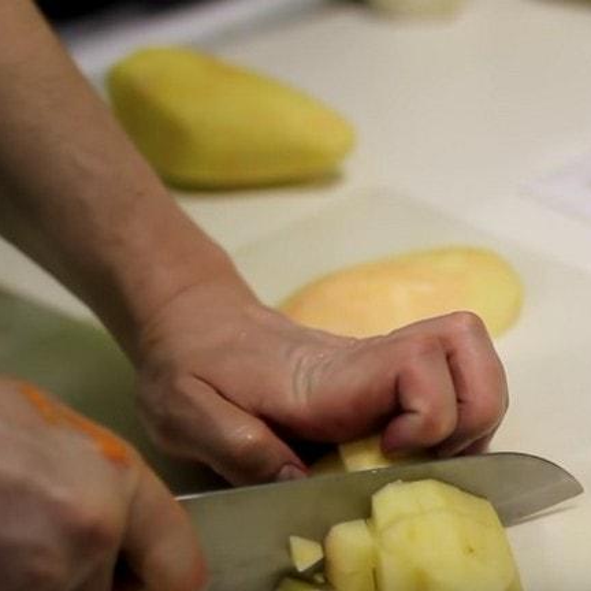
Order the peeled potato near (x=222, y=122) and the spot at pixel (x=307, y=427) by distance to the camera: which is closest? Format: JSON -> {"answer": "spot at pixel (x=307, y=427)"}
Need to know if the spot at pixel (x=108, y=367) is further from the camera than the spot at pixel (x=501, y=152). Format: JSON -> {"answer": false}
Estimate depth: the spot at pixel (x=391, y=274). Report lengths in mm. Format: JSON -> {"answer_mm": 782}
